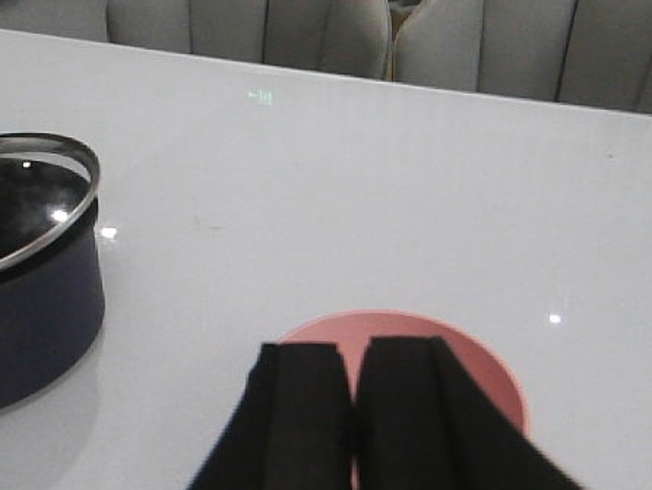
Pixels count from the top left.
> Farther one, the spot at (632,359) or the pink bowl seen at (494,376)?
the spot at (632,359)
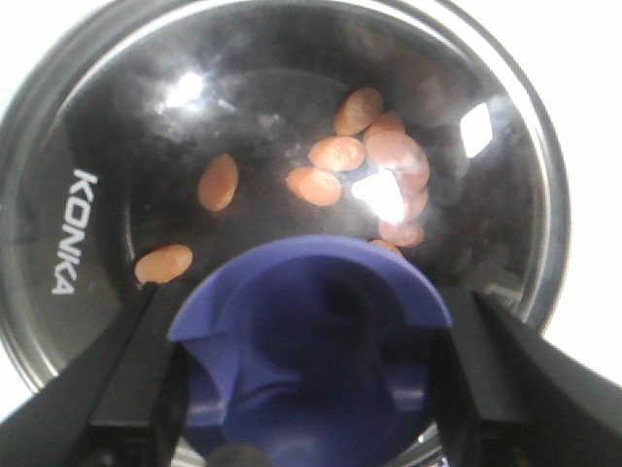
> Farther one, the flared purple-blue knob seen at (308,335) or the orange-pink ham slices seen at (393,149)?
the orange-pink ham slices
